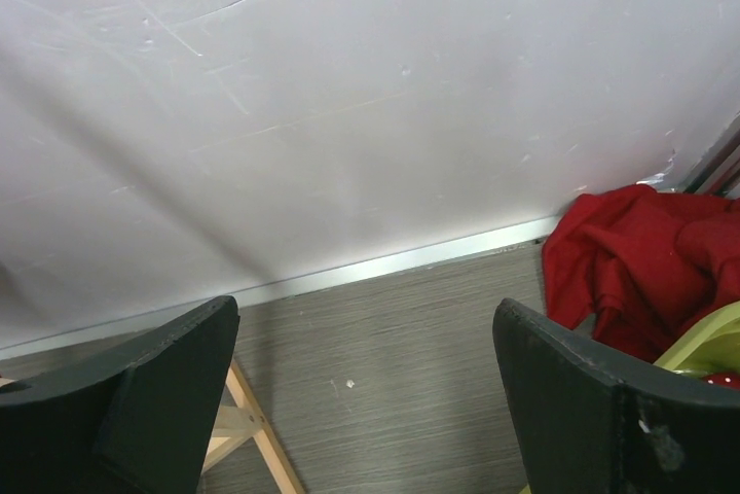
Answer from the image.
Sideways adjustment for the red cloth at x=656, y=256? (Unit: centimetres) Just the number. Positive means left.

-25.2

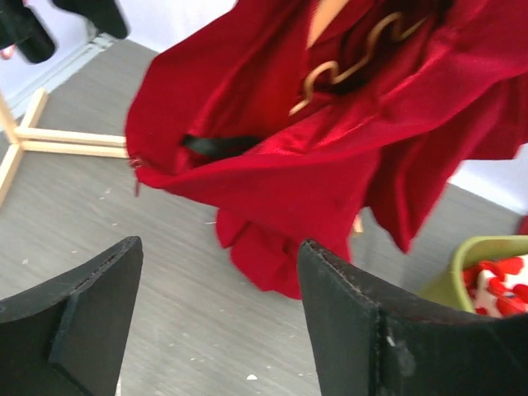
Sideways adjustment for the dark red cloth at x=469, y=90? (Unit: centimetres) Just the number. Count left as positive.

-10.7

